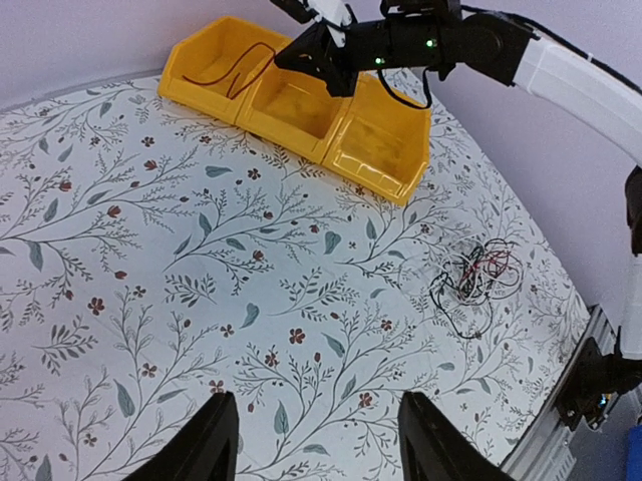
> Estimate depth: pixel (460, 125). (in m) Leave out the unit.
0.665
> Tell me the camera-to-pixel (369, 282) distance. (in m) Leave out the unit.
0.388
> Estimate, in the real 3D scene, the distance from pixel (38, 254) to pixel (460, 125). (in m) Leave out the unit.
0.756
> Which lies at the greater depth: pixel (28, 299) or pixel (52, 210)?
pixel (52, 210)
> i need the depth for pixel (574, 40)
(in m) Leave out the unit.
0.444
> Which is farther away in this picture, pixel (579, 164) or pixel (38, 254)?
pixel (579, 164)
